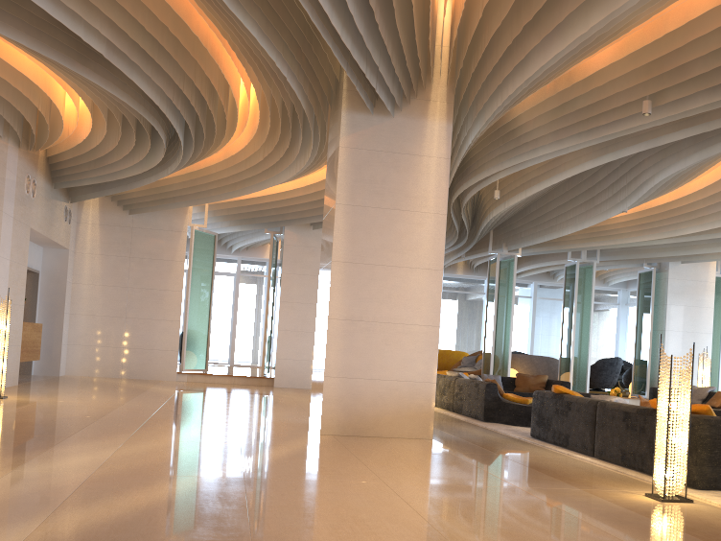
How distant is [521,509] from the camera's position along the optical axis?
17.1 feet

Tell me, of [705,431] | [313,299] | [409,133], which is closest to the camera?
[705,431]

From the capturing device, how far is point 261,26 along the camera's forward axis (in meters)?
7.34

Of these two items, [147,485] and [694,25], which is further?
[694,25]

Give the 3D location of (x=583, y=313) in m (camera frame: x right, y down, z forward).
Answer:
(5.44, 1.04, 20.50)

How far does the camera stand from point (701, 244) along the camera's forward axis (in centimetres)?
1811

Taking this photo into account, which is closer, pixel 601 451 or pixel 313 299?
pixel 601 451

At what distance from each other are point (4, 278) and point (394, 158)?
6.80m

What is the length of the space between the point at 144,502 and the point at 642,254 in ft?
55.4

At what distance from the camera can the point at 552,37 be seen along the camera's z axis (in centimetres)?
726

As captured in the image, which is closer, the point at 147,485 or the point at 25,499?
the point at 25,499

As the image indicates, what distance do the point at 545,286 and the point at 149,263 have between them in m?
14.0

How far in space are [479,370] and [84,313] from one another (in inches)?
392

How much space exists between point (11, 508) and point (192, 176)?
38.7 ft

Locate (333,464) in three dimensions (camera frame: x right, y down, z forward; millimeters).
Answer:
(-221, 1565, 6787)

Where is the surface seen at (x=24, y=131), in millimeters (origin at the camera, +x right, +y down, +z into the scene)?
(-5212, -2137, 13666)

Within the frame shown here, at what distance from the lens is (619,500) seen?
5.81m

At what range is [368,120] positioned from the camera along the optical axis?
9.44 metres

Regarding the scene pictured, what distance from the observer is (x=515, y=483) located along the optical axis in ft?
20.7

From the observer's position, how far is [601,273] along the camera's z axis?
26.2 m

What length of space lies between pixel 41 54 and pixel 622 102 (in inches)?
229

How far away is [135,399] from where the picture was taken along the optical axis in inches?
493

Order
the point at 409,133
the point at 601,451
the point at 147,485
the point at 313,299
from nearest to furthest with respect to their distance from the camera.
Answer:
the point at 147,485
the point at 601,451
the point at 409,133
the point at 313,299
